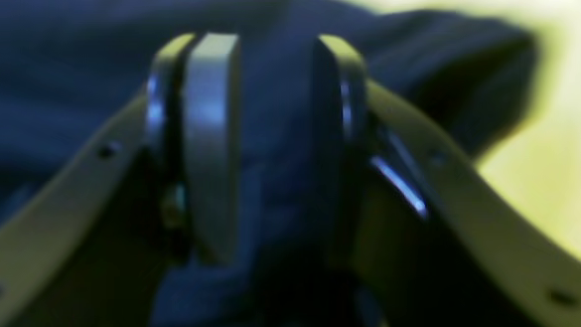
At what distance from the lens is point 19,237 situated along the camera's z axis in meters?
0.061

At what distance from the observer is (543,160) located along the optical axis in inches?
7.71

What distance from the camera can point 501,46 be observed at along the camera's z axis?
19.5cm

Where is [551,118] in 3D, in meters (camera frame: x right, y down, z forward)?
(0.092, -0.016, 0.196)

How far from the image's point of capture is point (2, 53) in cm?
17.5

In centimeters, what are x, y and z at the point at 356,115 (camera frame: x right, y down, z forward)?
(1.0, -0.7, 8.3)

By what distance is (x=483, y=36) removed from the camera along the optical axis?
194 mm

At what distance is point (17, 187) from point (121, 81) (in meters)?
0.049

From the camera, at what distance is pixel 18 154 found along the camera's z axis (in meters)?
0.174

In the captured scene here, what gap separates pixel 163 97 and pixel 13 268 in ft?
0.110

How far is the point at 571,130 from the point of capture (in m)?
0.194

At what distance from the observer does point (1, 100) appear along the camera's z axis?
7.00 inches

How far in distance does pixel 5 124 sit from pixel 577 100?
196 millimetres

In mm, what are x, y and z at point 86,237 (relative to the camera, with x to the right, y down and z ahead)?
(-23, 8, 61)

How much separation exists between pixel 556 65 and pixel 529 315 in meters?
0.170

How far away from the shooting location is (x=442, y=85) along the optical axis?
17.1 centimetres
